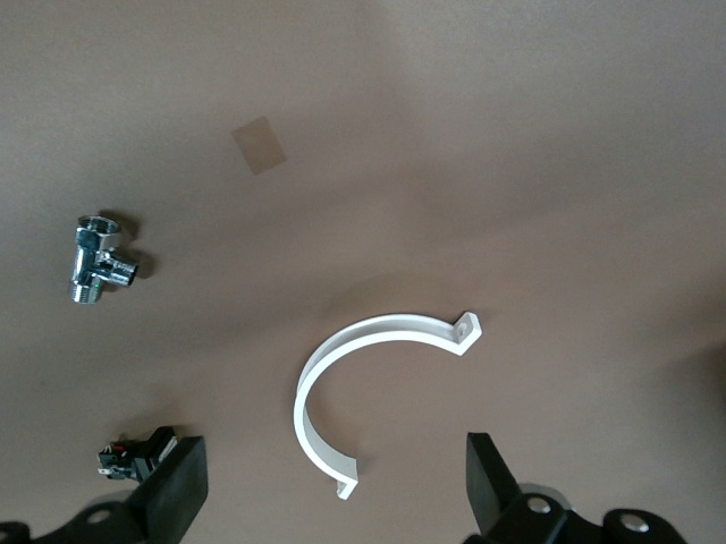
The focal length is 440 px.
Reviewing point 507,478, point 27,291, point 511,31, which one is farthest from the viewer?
point 27,291

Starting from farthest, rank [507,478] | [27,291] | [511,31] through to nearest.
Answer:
[27,291] → [511,31] → [507,478]

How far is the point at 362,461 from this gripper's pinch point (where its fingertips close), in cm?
25.1

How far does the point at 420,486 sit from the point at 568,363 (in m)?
0.179

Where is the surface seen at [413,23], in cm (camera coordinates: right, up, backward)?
(2.7, 14.6, -25.0)

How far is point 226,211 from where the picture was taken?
0.290m

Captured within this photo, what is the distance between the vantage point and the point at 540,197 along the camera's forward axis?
0.300m

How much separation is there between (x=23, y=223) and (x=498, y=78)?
0.316 meters

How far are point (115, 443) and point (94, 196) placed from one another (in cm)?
21.1

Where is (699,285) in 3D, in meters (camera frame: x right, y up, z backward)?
(0.259, -0.006, -0.339)

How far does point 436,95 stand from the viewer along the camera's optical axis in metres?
0.268

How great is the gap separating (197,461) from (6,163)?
0.244 meters

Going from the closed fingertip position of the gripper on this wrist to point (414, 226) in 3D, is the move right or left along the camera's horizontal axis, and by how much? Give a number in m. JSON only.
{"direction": "right", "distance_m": 0.043}

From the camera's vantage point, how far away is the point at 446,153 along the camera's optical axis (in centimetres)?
28.3

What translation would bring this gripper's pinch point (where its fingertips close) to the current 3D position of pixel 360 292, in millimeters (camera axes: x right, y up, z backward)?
(6, 51, -157)

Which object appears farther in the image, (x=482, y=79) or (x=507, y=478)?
(x=482, y=79)

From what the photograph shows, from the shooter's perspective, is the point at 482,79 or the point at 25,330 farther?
the point at 25,330

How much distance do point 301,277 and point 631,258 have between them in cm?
24.4

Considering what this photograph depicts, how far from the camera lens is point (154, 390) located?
1.133 feet

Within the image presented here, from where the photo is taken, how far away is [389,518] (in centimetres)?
42.8

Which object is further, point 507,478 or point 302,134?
point 302,134

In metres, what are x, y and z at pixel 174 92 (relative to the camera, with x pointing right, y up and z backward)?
(-0.113, 0.109, -0.257)

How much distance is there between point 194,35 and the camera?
24.6cm

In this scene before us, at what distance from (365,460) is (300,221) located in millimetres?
228

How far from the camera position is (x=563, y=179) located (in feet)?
0.970

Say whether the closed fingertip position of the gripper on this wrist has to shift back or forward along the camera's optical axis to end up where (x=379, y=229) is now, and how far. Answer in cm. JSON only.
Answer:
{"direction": "forward", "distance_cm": 13.8}

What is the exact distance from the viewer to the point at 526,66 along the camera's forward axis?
0.866ft
